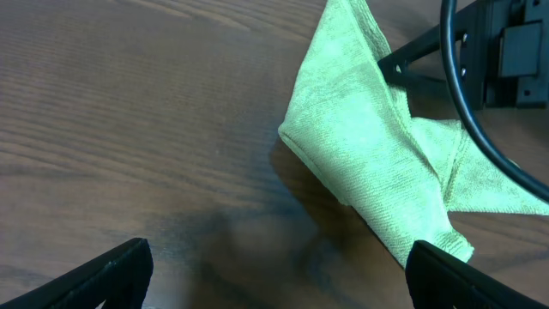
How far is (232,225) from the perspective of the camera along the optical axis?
0.193 m

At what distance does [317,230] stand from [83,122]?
19.4cm

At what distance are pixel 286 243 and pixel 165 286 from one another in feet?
0.263

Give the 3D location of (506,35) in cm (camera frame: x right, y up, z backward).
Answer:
(12.6, 6.5, -15.1)

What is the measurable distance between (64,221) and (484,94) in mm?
276

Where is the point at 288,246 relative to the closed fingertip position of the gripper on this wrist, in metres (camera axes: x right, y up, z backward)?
(0.009, -0.029, -0.096)

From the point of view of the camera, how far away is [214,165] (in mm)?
211

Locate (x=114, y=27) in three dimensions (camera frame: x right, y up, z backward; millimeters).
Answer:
(-153, 120, -260)

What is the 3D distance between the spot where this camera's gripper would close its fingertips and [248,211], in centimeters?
10.6

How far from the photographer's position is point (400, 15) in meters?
0.342

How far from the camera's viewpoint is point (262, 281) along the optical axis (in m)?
0.179

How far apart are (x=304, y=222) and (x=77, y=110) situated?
195mm

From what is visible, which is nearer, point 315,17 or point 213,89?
point 213,89

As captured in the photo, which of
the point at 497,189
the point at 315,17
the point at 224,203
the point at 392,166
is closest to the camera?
the point at 392,166

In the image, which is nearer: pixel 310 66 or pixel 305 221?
pixel 305 221

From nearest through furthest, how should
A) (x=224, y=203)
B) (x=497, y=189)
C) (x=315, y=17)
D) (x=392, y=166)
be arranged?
(x=392, y=166)
(x=224, y=203)
(x=497, y=189)
(x=315, y=17)

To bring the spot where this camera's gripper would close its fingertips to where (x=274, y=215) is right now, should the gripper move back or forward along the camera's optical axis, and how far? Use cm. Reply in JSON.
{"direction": "forward", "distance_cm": 10.5}

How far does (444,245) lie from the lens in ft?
0.601

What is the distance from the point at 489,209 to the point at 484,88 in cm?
11.1

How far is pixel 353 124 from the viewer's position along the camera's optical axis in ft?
0.624

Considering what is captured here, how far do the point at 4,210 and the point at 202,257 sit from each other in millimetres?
128

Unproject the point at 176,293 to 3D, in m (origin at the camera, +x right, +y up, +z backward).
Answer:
(-0.061, -0.085, -0.169)

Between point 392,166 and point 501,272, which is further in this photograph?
point 501,272

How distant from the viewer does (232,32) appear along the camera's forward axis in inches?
11.06

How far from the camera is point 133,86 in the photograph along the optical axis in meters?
0.233

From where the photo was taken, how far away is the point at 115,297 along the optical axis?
0.260 ft

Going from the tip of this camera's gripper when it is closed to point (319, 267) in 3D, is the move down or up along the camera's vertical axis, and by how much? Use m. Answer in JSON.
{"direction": "down", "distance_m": 0.042}
